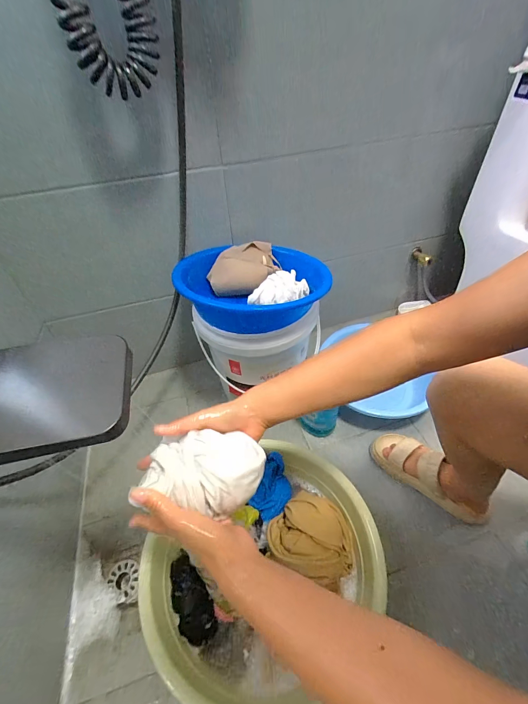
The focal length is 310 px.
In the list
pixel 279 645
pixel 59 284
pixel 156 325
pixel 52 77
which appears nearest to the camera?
pixel 279 645

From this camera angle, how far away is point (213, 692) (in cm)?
41.0

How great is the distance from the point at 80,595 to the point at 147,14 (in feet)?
3.222

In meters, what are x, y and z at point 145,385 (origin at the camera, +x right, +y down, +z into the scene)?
(-0.352, 0.101, 0.915)

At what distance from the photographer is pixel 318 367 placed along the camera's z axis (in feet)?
1.218

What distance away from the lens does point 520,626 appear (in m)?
0.535

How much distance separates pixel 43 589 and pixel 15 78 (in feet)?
2.807

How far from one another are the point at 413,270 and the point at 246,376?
2.300 feet

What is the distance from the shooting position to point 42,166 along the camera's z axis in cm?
56.5

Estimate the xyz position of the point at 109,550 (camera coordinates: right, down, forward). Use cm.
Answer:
(-33.6, 43.1, 66.9)

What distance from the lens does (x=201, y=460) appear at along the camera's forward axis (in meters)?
0.329

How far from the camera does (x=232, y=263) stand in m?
0.742

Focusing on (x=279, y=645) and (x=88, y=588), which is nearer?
(x=279, y=645)

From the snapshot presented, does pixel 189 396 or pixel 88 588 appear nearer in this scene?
pixel 88 588

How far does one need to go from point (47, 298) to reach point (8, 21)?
48.4 cm

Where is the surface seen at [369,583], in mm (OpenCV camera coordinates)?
(176, 385, 512)

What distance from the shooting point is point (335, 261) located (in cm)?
95.4

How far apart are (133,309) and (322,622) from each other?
789mm

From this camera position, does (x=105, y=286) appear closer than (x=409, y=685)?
No

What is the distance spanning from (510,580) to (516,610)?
48 millimetres

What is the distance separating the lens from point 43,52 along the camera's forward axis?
43.4 cm

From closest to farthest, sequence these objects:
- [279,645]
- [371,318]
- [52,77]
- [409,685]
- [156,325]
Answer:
[409,685] < [279,645] < [52,77] < [156,325] < [371,318]

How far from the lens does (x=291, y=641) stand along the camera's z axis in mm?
226
